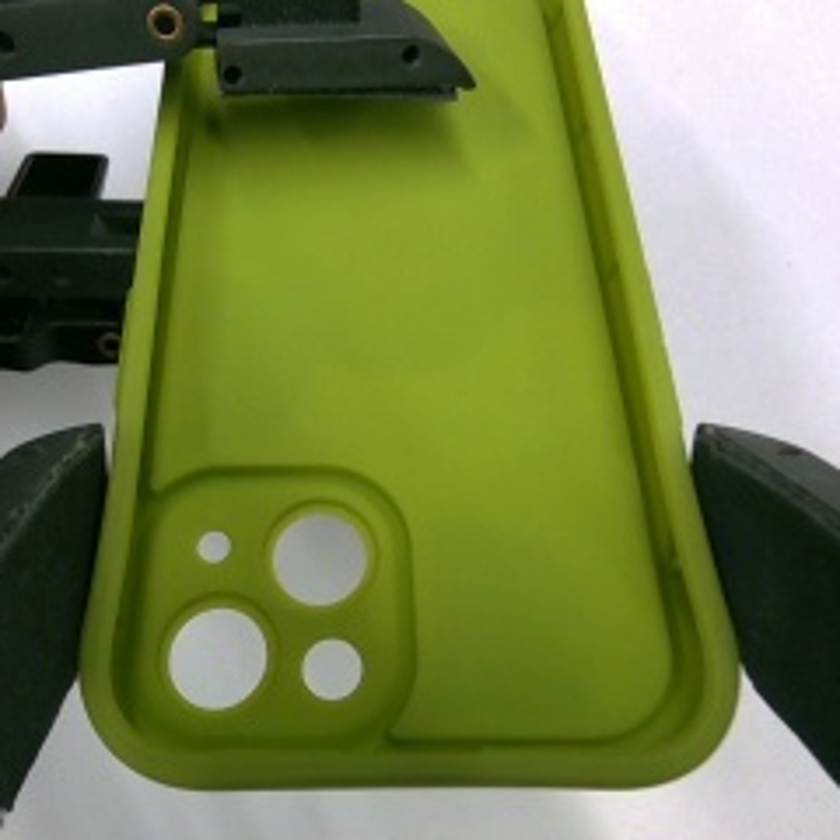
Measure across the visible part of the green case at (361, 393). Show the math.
Actual size ≈ 6.8 cm
Edges: (120, 393), (673, 393)
Size in the image = 673 − 120 = 553 px
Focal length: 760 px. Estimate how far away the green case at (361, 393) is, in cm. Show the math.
Distance = focal length × actual size / size in the image = 760 × 6.8 / 553 = 9.3 cm
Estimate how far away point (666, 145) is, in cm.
24.4
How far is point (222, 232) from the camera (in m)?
0.114
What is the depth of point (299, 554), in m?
0.217
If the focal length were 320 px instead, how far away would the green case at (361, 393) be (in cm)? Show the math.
Distance = focal length × actual size / size in the image = 320 × 6.8 / 553 = 3.9 cm
